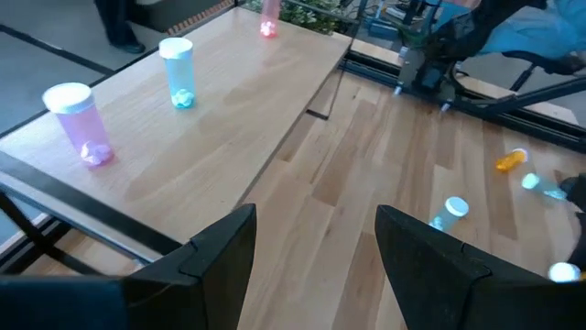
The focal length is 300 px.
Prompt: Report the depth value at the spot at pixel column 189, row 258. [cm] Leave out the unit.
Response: 6.4

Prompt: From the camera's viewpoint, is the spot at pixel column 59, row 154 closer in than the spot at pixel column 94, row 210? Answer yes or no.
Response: No.

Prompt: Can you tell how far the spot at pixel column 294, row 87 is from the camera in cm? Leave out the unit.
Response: 34.4

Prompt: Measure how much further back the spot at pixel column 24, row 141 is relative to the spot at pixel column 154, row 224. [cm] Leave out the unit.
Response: 3.1

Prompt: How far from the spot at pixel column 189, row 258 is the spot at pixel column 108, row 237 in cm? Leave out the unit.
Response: 16.2

